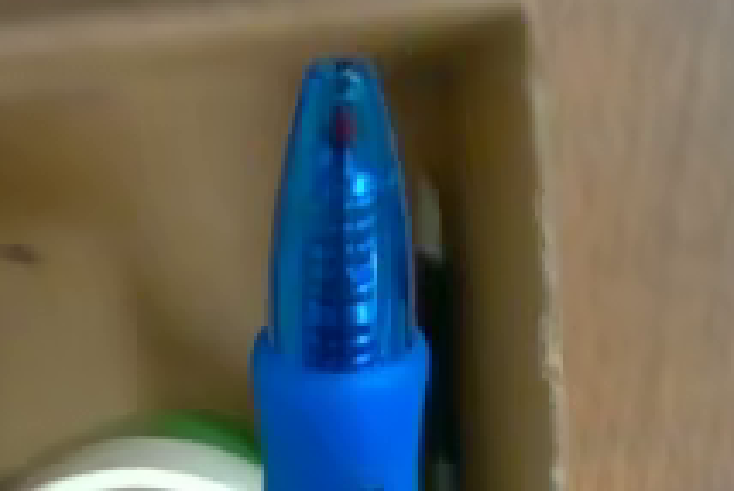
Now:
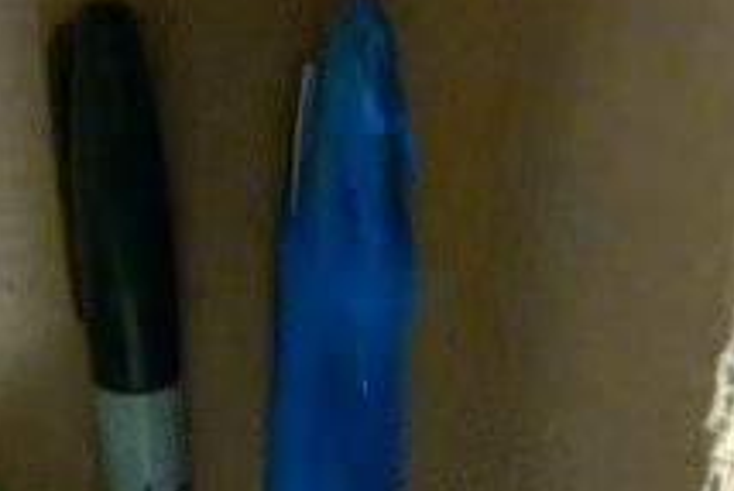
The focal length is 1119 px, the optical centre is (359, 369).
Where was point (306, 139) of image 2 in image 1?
[429, 214]
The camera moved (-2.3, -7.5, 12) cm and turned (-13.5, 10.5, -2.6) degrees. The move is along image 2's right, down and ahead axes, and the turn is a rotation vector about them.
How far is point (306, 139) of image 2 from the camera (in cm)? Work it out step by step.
Match in image 1: (429, 214)
Lens distortion: small
With the camera's turn undone = (429, 214) rotated by (13.5, -10.5, 2.6) degrees = (234, -73)
Parallax in y = -73 - 139 = -212 px
Pixels from centre = -73 - 369 = -442 px
Depth = (focal length * move down - pixels from centre * move ahead) / parallax = (1119 * (-7.5) - (-442) * 12) / (-212) = (-8392.5 - (-5304)) / (-212) = -3088.5 / (-212) = 14.6 cm
